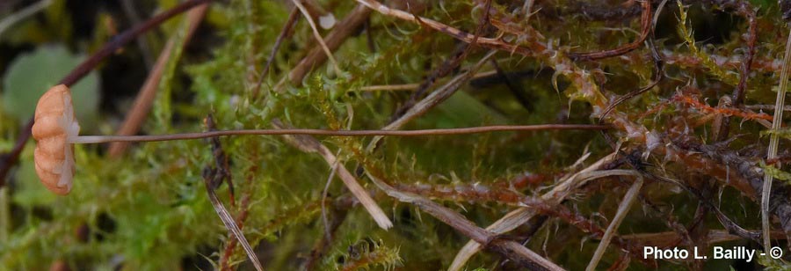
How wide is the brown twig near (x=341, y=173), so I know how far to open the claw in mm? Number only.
1
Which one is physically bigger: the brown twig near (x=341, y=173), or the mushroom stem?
mushroom stem
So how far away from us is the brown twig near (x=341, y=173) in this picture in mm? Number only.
74
